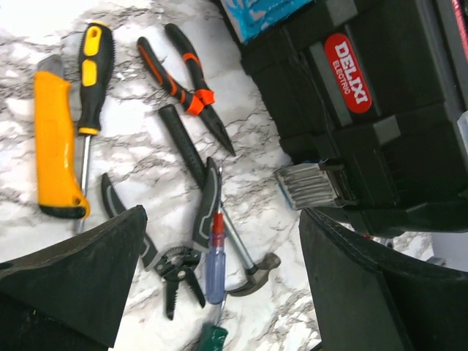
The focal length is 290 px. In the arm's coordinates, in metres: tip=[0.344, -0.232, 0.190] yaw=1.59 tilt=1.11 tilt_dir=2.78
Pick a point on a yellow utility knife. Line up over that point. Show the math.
Yellow utility knife: at (53, 147)
Spot straight below the gripper: (129, 213)
Gap right in the image ≈ -0.070 m
Gap up in the image ≈ 0.054 m
Image right, in the arm's axes = (cos(yaw), sin(yaw)) = (cos(1.59), sin(1.59)) = (-0.019, 1.000)
Image up, in the arm's axes = (-sin(yaw), cos(yaw)) = (-1.000, -0.019)
Move = gap right × image right + gap up × image up = -0.070 × (-0.019, 1.000) + 0.054 × (-1.000, -0.019) = (-0.053, -0.071) m
New position = tip + move = (0.344, -0.232) + (-0.053, -0.071) = (0.291, -0.303) m
Distance to move = √((-0.053)² + (-0.071)²) = 0.089 m
Lined up already (within 0.02 m)? 0.089 ≥ 0.02, so no
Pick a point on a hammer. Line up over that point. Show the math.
Hammer: at (256, 265)
Spot straight below the gripper: (129, 213)
Gap right in the image ≈ 0.153 m
Gap up in the image ≈ -0.067 m
Image right, in the arm's axes = (cos(yaw), sin(yaw)) = (cos(1.59), sin(1.59)) = (-0.019, 1.000)
Image up, in the arm's axes = (-sin(yaw), cos(yaw)) = (-1.000, -0.019)
Move = gap right × image right + gap up × image up = 0.153 × (-0.019, 1.000) + (-0.067) × (-1.000, -0.019) = (0.064, 0.154) m
New position = tip + move = (0.344, -0.232) + (0.064, 0.154) = (0.408, -0.078) m
Distance to move = √(0.064² + 0.154²) = 0.167 m
Lined up already (within 0.02 m)? 0.167 ≥ 0.02, so no
